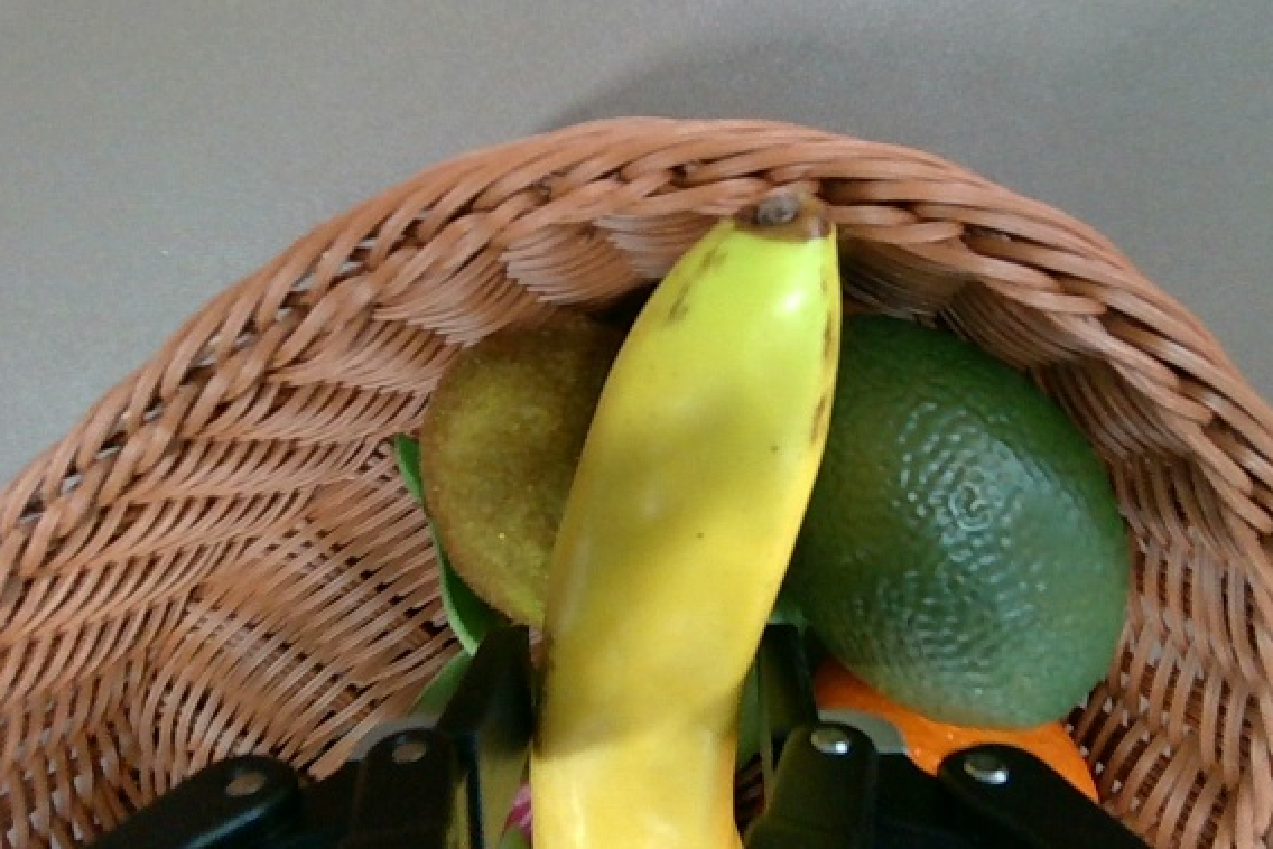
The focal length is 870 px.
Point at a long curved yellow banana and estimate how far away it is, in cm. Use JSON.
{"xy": [700, 460], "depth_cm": 12.5}
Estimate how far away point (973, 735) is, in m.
0.17
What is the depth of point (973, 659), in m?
0.15
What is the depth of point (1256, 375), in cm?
21.0
